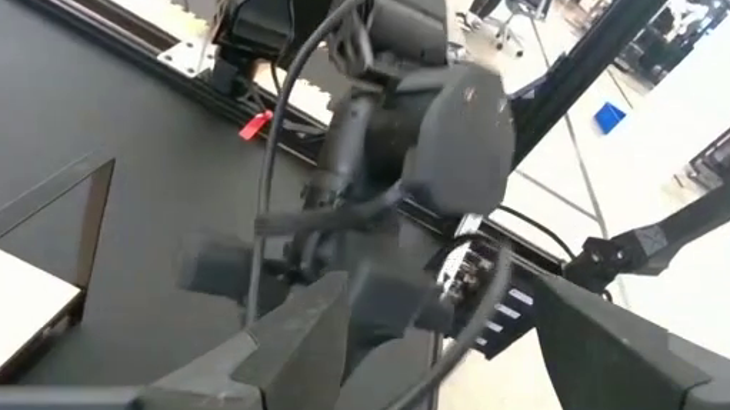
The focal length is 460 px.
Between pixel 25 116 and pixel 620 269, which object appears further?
pixel 620 269

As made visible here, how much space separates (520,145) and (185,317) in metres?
0.416

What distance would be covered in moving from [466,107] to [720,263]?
4017mm

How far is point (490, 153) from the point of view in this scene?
0.749ft

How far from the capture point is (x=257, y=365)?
0.212ft

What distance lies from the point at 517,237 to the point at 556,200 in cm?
235.6

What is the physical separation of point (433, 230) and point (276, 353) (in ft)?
1.998

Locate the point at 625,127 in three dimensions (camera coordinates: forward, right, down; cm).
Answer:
(366.5, 215.2, -63.9)

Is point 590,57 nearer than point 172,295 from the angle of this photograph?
No

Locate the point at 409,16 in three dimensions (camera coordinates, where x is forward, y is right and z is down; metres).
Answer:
(0.282, 0.027, -0.115)

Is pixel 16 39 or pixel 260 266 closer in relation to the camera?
pixel 260 266

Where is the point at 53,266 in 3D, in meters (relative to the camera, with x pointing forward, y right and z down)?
(0.392, -0.251, 0.050)

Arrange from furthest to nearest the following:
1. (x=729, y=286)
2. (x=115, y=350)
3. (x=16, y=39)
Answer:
(x=729, y=286) → (x=16, y=39) → (x=115, y=350)

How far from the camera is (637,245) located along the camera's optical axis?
64.4 centimetres

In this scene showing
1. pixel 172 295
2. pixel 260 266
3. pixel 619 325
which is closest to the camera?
pixel 619 325

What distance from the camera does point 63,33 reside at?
1.911 ft

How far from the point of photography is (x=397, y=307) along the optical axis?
0.245 m

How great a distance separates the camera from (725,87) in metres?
3.144

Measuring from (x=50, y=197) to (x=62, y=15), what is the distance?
48.3 centimetres

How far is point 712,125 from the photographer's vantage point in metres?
3.277

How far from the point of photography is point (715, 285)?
291.0 cm

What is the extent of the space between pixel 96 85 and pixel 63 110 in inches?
2.37

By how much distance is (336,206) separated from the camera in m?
0.272
